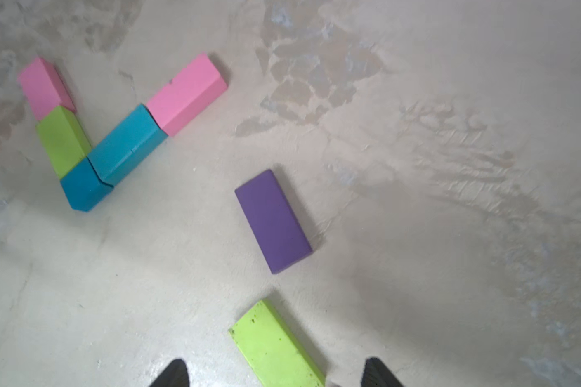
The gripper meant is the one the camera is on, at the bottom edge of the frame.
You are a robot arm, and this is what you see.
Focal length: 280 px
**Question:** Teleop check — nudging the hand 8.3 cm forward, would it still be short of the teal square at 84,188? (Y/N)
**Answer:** Y

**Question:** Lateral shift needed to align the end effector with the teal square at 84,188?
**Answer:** left by 0.153 m

